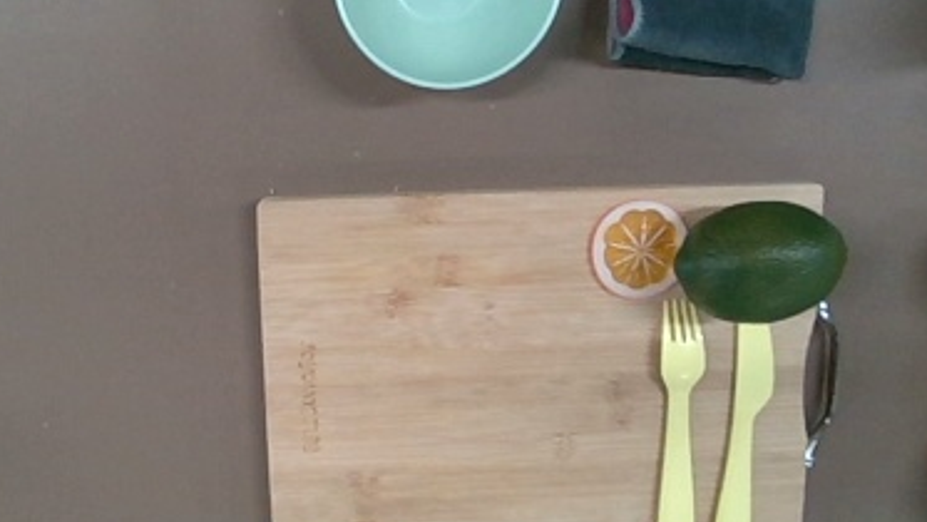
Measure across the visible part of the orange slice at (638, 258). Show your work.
Physical size ≈ 5.5 cm
Edges: (638, 202), (638, 297)
Size in the image = 297 - 202 = 95 px
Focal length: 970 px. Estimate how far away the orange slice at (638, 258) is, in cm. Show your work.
Depth = focal length * physical size / size in the image = 970 * 5.5 / 95 = 56.2 cm
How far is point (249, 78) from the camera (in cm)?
56.3
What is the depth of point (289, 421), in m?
0.59
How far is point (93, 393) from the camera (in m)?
0.60
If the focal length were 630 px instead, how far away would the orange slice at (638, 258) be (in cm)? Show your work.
Depth = focal length * physical size / size in the image = 630 * 5.5 / 95 = 36.5 cm
